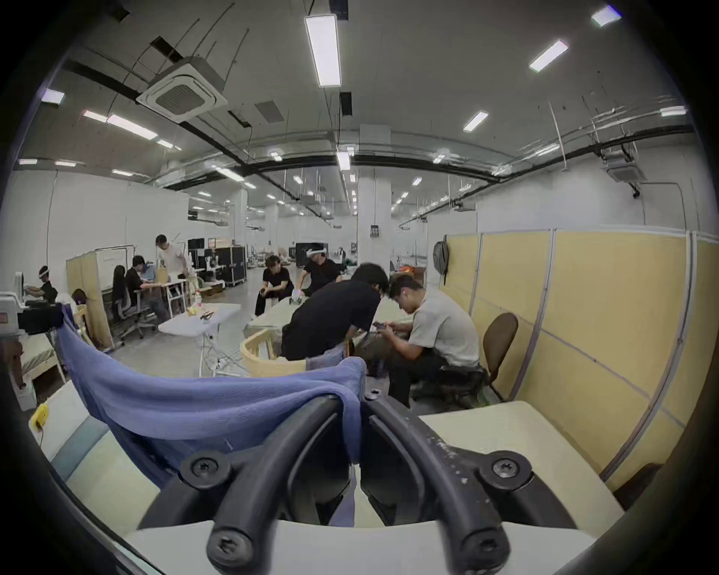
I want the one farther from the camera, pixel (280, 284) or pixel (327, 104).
pixel (327, 104)
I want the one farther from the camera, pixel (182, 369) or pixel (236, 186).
pixel (236, 186)
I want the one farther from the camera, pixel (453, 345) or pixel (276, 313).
pixel (276, 313)
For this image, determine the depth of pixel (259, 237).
approx. 7.35 m
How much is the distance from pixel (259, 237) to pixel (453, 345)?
approx. 7.93 m
